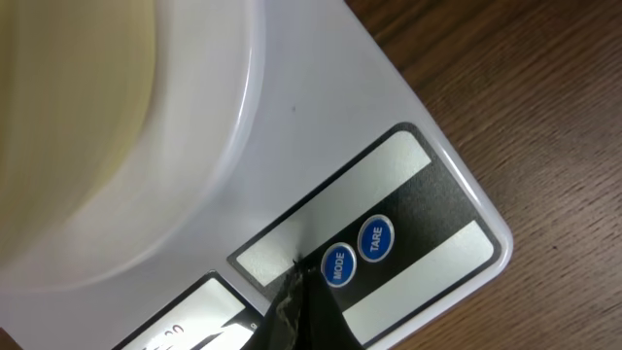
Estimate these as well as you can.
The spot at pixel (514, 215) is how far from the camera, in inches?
4 inches.
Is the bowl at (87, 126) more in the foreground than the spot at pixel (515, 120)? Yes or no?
Yes.
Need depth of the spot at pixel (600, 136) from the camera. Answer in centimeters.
11 centimeters.
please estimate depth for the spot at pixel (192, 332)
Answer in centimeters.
10 centimeters.
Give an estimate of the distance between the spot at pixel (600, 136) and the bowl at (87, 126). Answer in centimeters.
16 centimeters.
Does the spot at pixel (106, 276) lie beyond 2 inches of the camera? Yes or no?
Yes.
